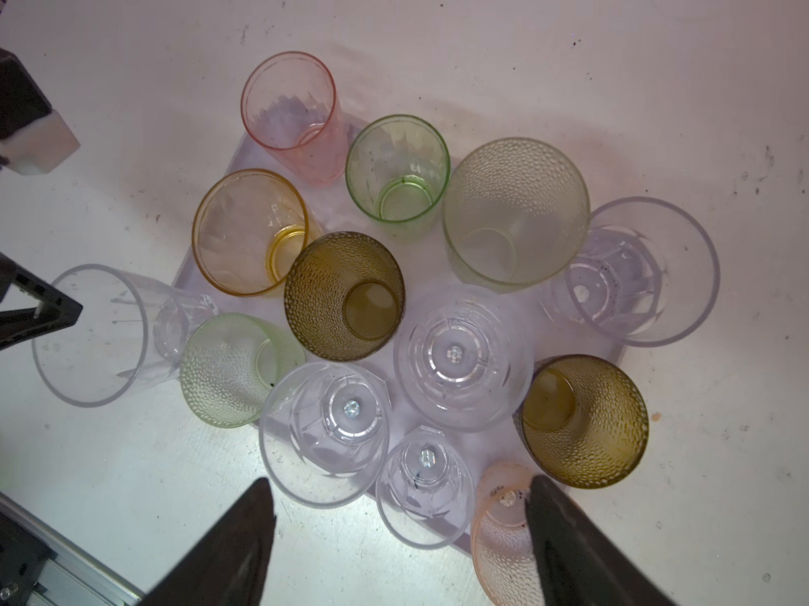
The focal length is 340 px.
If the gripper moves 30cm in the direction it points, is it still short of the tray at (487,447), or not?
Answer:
no
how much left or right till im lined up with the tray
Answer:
7.3cm to the right
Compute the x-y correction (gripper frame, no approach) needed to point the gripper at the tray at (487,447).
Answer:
7.3cm to the right / 14.0cm down
